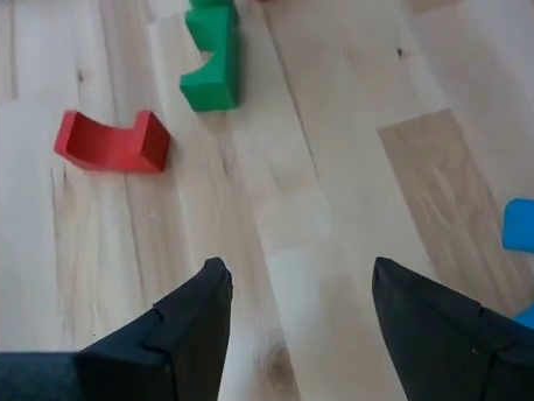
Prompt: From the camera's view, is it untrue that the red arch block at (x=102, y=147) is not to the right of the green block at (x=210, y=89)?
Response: no

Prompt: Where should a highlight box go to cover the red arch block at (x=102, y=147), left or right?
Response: left

